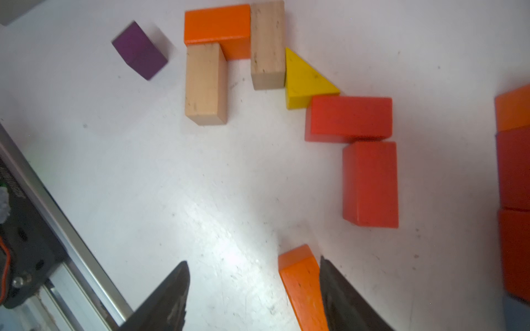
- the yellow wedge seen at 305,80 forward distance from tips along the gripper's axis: 10.0cm
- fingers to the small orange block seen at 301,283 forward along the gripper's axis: 2.4cm
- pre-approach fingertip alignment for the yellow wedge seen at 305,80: 3.7cm to the right, 7.8cm up
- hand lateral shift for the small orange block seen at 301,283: 3.2cm to the right
